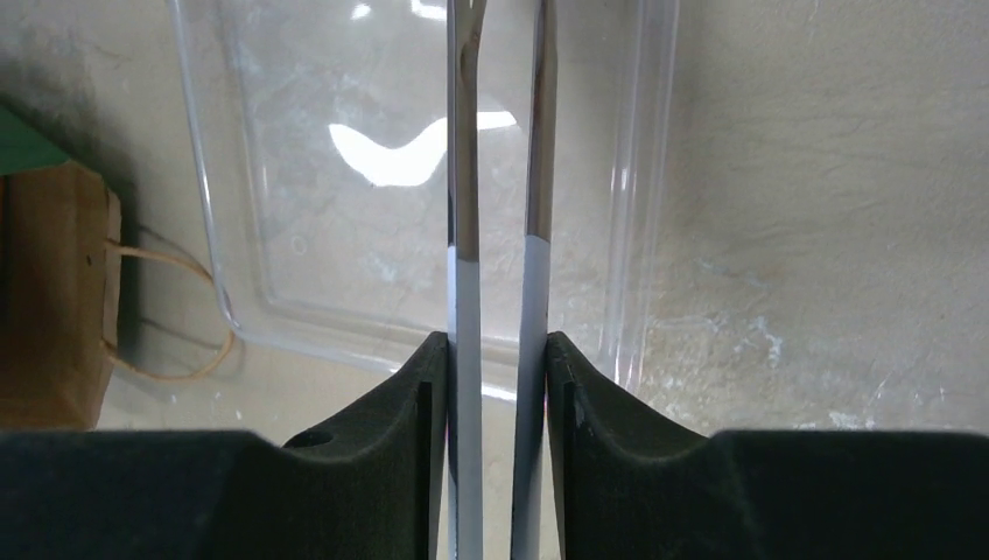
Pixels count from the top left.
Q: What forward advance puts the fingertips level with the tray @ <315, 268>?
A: 104 millimeters.
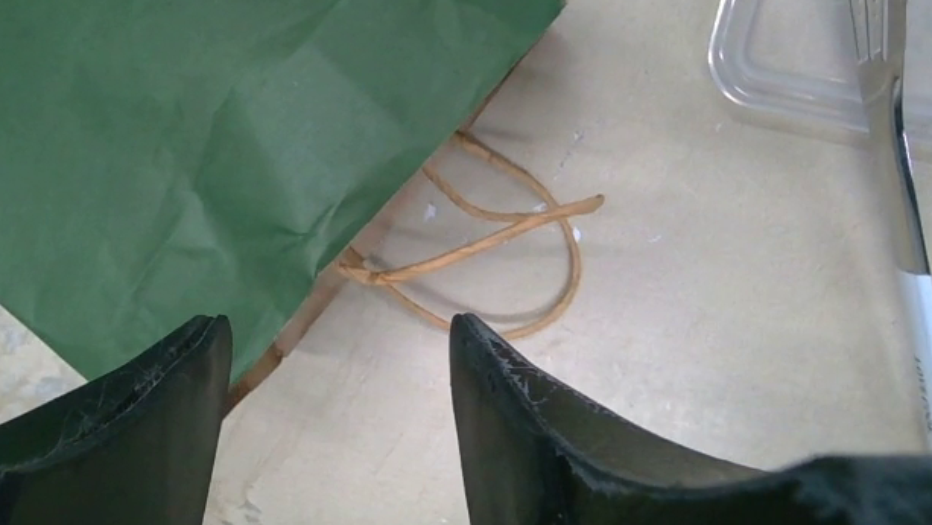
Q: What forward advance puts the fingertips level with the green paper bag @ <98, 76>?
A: 98 millimeters.
